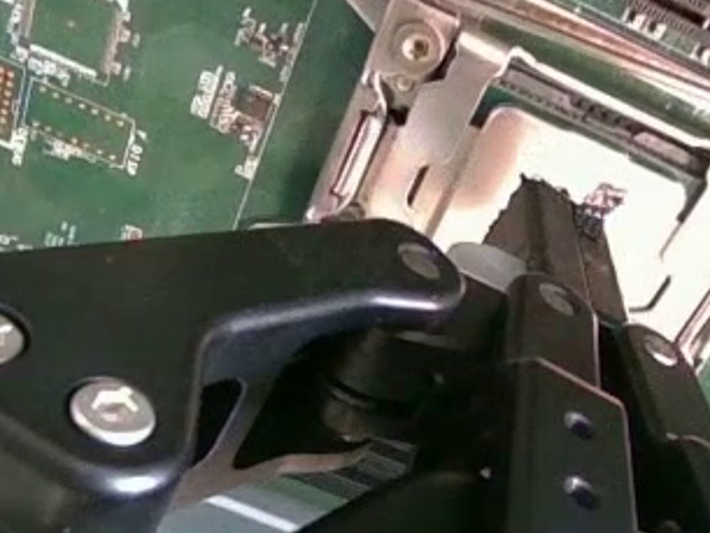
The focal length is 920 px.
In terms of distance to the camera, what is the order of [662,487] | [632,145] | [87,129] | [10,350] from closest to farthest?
[10,350] < [662,487] < [632,145] < [87,129]

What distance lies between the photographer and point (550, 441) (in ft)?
0.281

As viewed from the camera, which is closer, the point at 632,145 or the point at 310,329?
the point at 310,329

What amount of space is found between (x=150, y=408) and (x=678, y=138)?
0.366 ft

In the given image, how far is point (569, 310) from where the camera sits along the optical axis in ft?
0.379

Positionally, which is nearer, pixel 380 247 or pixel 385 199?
pixel 380 247

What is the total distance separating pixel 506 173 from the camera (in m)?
0.162

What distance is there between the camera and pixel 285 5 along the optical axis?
163mm

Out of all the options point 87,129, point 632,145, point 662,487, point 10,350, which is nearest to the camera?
point 10,350

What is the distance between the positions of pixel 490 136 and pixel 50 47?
0.268ft

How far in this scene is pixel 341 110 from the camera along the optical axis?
0.559ft

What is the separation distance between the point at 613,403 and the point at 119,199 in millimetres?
122

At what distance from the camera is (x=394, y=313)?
104mm

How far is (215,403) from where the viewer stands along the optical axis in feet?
0.323

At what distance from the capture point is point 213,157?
0.180 meters

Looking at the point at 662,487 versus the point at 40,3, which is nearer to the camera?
the point at 662,487

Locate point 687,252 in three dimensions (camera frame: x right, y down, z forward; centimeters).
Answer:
(6.1, -0.3, 16.3)

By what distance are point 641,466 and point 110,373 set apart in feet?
0.197

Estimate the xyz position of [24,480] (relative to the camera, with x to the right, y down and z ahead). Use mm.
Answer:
(-24, 16, 70)

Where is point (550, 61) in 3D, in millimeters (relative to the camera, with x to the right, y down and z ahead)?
(34, -35, 156)

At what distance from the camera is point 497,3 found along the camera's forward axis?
0.151m

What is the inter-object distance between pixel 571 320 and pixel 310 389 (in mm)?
33

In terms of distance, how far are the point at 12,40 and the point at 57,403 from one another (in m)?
0.122
